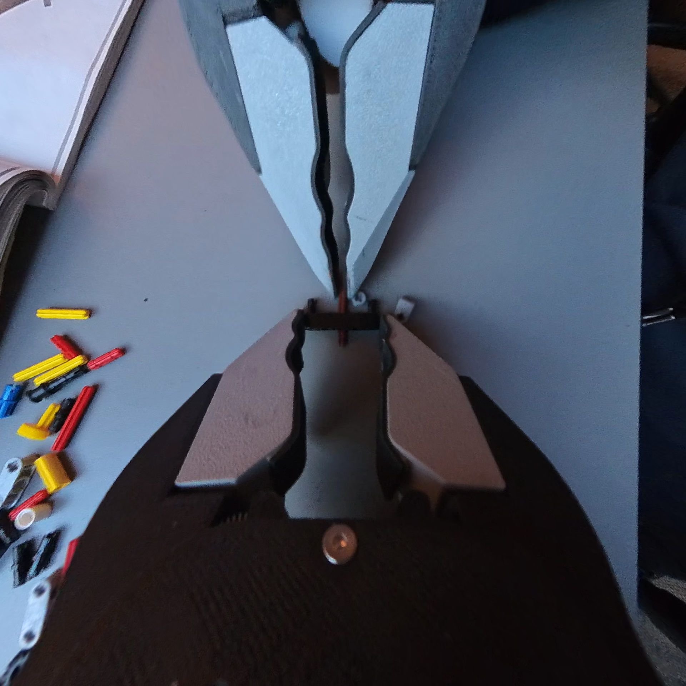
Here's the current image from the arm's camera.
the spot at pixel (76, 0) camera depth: 17.8 centimetres
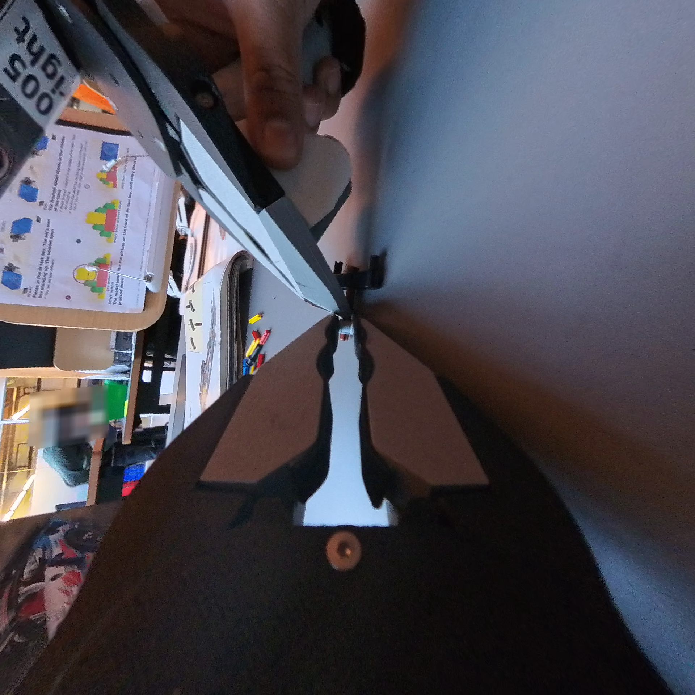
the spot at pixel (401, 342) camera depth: 13.2 centimetres
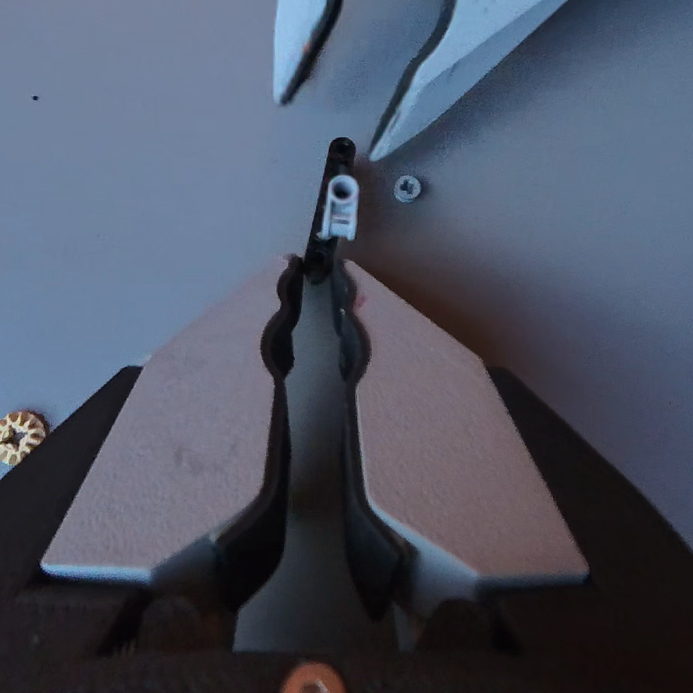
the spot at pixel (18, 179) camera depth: 14.8 centimetres
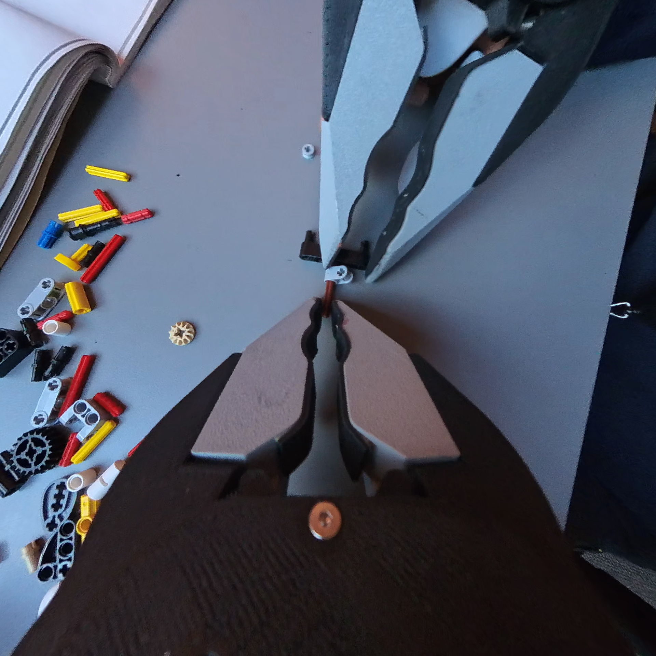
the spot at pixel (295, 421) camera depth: 7.2 centimetres
